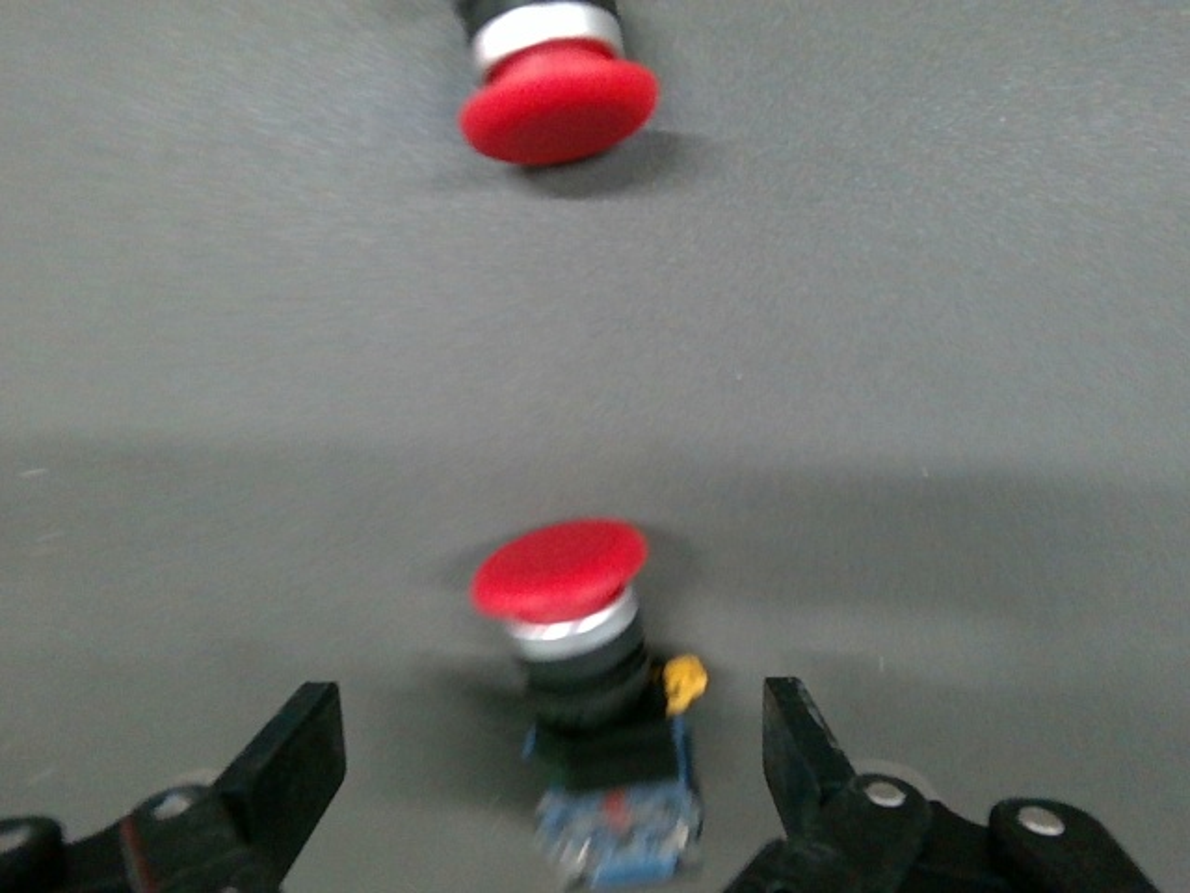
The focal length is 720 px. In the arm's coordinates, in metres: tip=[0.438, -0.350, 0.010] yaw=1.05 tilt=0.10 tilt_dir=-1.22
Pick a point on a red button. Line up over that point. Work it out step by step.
Red button: at (577, 698)
Where the gripper would land: (555, 727)
Error right in the picture ≈ 0.006 m
Error up in the picture ≈ 0.012 m
Picture right, in the arm's axes = (cos(yaw), sin(yaw)) = (cos(1.05), sin(1.05)) = (0.498, 0.867)
Picture up, in the arm's axes = (-sin(yaw), cos(yaw)) = (-0.867, 0.498)
Move = error right × picture right + error up × picture up = 0.006 × (0.498, 0.867) + 0.012 × (-0.867, 0.498) = (-0.007, 0.011) m
Target = tip + move = (0.438, -0.350) + (-0.007, 0.011) = (0.431, -0.339) m
Distance to move = √((-0.007)² + 0.011²) = 0.013 m
Lined up before the move (within 0.02 m)? 0.013 < 0.02, so yes
